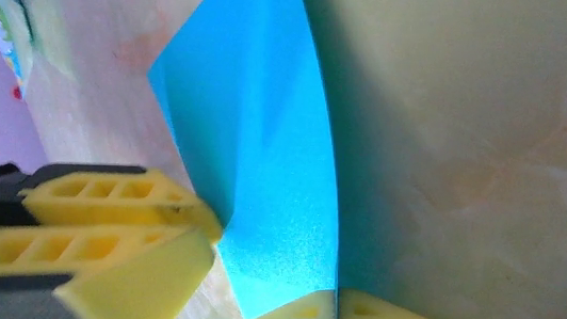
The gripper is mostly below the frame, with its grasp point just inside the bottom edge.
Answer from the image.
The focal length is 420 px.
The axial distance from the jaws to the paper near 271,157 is 1.1 in.
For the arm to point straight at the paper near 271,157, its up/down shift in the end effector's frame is 1.0 in up.
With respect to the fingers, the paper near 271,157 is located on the left.
